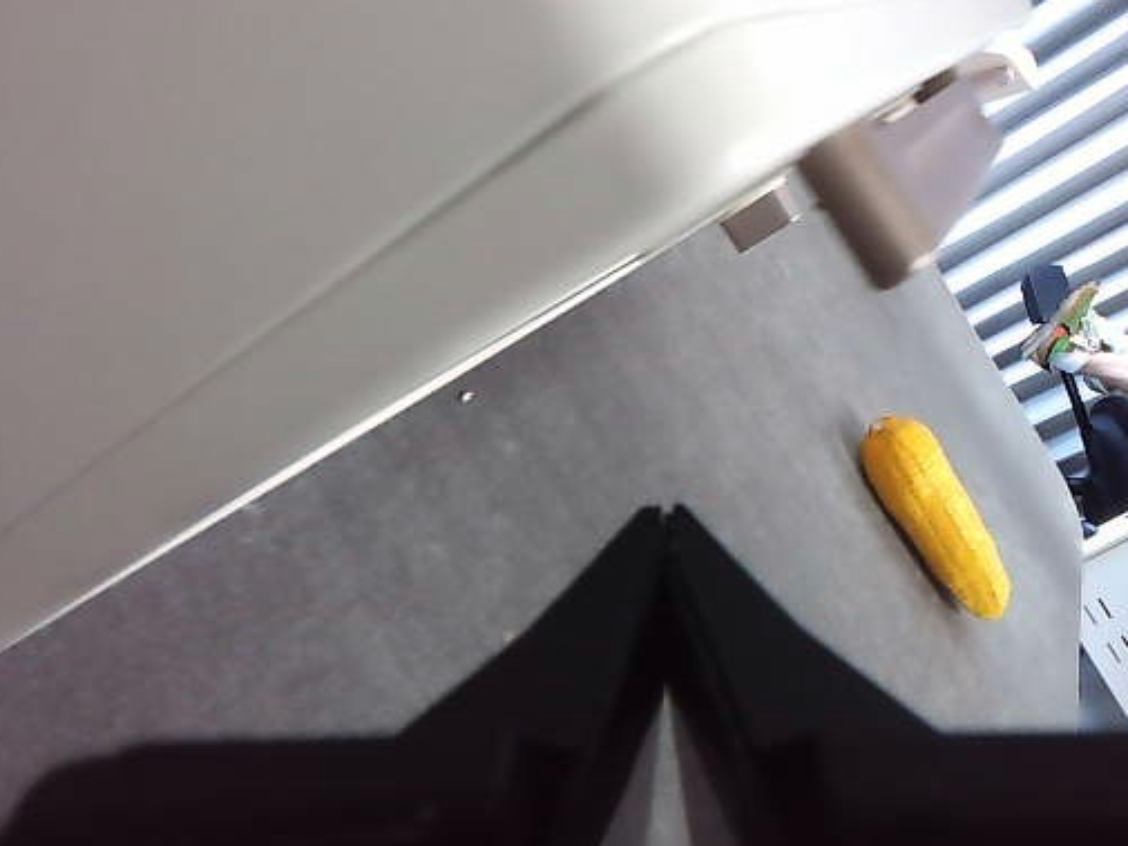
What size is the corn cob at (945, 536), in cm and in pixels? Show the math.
Actual span: about 13.4 cm
Edge pixels: (880, 421), (992, 619)
Span in pixels = sqrt((992 - 880)^2 + (619 - 421)^2) = 227 px
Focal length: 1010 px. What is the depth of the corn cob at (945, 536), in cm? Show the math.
Distance from the camera = focal length * actual span / span in pixels = 1010 * 13.4 / 227 = 59.6 cm
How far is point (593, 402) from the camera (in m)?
0.41
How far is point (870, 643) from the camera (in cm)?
50.6
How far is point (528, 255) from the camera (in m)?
0.10
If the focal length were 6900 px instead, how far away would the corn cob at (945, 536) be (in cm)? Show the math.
Distance from the camera = focal length * actual span / span in pixels = 6900 * 13.4 / 227 = 407.3 cm
